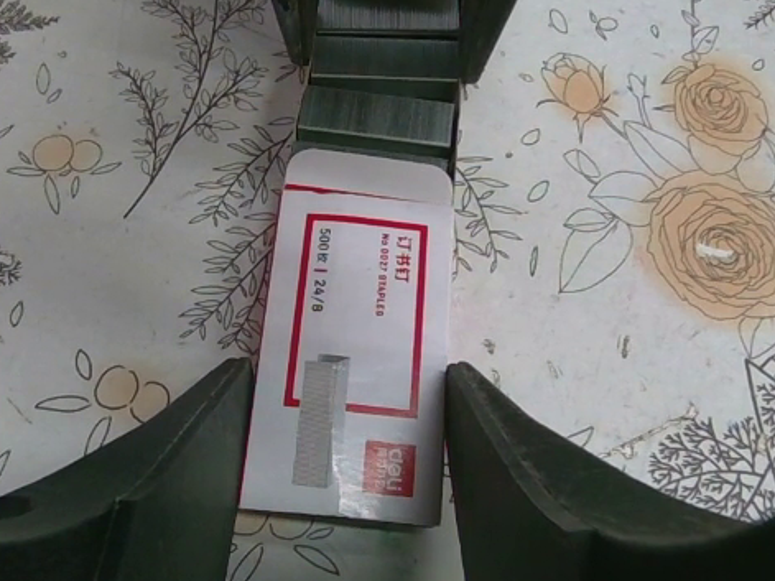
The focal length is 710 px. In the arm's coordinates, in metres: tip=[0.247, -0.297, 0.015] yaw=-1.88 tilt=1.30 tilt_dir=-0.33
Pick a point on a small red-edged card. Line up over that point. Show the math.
Small red-edged card: pixel (344, 453)
Spot straight below the gripper: (350, 373)
Gap right in the picture ≈ -0.002 m
Gap up in the picture ≈ -0.017 m
Picture right, in the arm's axes = (cos(yaw), sin(yaw)) = (cos(-1.88), sin(-1.88)) = (-0.304, -0.953)
Picture up, in the arm's axes = (-sin(yaw), cos(yaw)) = (0.953, -0.304)
Move = gap right × picture right + gap up × picture up = -0.002 × (-0.304, -0.953) + (-0.017) × (0.953, -0.304) = (-0.016, 0.007) m
Target = tip + move = (0.247, -0.297) + (-0.016, 0.007) = (0.231, -0.290) m
Length of the move = √((-0.016)² + 0.007²) = 0.017 m
Lined up already (within 0.02 m)? 0.017 < 0.02, so yes
